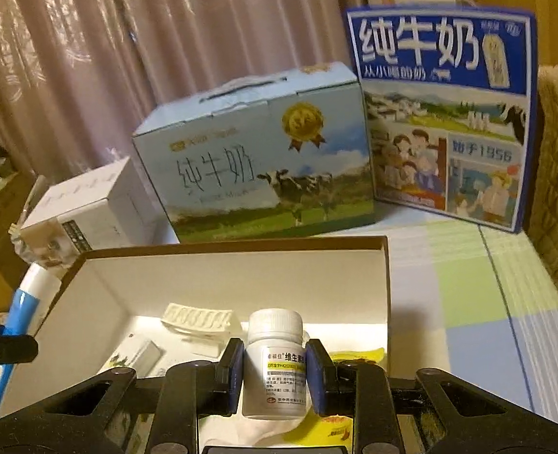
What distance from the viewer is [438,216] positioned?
0.472 meters

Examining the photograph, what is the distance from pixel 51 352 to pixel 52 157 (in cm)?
154.1

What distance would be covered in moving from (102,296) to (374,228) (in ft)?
1.216

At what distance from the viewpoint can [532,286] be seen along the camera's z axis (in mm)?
338

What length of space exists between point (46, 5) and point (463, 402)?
1726 mm

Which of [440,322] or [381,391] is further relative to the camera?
[440,322]

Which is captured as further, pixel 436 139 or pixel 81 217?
pixel 81 217

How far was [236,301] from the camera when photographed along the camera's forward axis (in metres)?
0.378

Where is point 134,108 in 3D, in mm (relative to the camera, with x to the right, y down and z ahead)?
(-601, -509, 1376)

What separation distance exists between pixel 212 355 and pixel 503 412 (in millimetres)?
346

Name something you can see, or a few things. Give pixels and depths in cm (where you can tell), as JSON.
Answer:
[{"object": "checked tablecloth", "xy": [483, 293], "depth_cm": 35.2}, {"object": "white blister strip", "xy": [198, 318], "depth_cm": 36.2}, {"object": "white pill bottle", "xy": [275, 361], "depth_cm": 12.6}, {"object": "brown box", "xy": [386, 293]}]

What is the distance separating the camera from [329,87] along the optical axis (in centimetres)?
37.9

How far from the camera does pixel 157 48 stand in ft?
3.966

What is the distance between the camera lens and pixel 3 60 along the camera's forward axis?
1193 mm

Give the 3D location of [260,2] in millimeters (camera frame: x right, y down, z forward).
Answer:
(-62, -804, 1108)

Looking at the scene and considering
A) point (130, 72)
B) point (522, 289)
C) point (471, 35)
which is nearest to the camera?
point (471, 35)

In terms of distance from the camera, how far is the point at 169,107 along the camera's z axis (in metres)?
0.470

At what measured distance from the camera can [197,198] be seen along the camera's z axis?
459 mm
